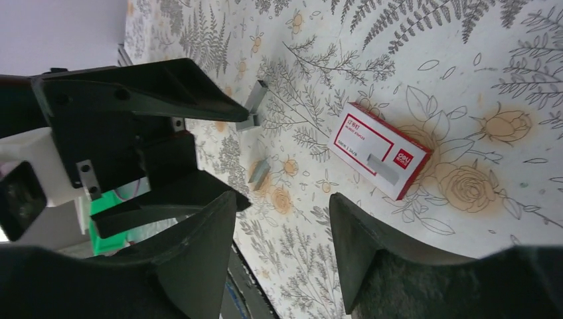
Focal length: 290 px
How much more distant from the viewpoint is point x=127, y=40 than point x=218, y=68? About 0.313 m
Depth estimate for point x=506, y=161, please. About 0.150 m
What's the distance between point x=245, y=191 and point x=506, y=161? About 0.257 m
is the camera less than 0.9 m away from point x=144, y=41 Yes
